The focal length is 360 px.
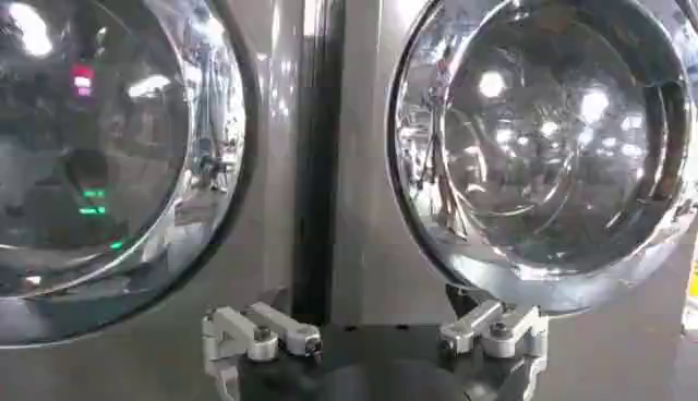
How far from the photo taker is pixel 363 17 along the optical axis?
0.532m

